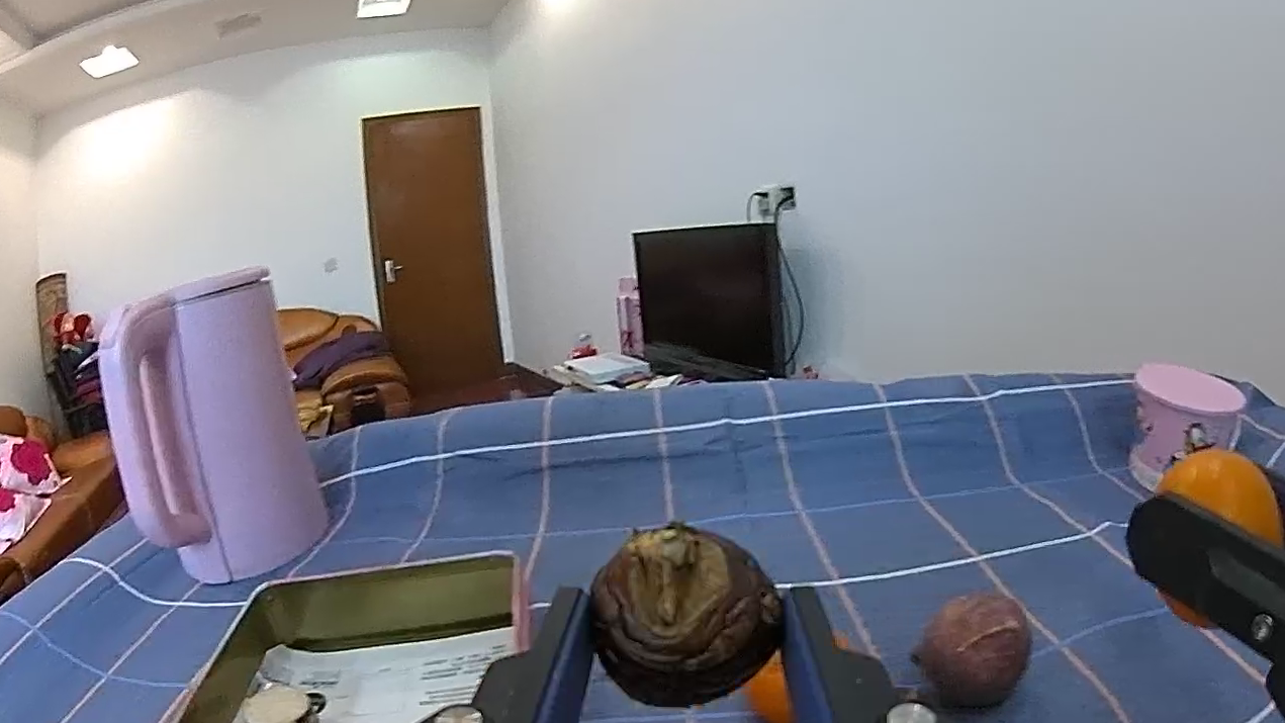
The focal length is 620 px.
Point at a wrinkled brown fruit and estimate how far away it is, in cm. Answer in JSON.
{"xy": [685, 629], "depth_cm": 10.6}
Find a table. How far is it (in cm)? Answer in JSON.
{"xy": [906, 465], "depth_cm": 44.4}
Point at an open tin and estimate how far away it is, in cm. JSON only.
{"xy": [380, 597], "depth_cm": 28.3}
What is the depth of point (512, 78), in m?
3.343
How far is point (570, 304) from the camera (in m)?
3.238
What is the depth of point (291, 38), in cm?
283.2
